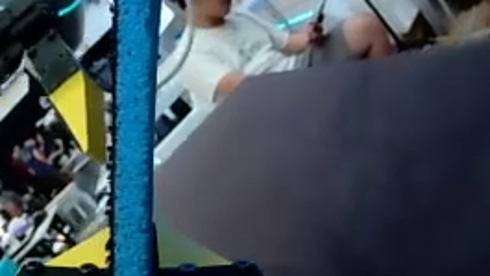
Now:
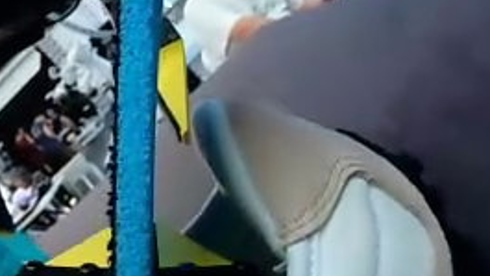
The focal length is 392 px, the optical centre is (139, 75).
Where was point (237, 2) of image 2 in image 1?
[224, 49]
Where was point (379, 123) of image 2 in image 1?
[326, 222]
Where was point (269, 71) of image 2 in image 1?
[249, 137]
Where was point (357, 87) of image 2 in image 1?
[318, 181]
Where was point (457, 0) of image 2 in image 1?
[409, 111]
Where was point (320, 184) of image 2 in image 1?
out of view
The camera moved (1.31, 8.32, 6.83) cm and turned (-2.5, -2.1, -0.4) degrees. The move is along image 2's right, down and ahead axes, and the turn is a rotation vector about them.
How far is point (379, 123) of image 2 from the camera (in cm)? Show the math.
In image 1: (326, 222)
Lens distortion: too large to triangulate
Depth by eye ≈ 22.9 cm
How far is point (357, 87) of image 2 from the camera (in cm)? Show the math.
In image 1: (318, 181)
Lens distortion: too large to triangulate
Depth by eye ≈ 29.2 cm
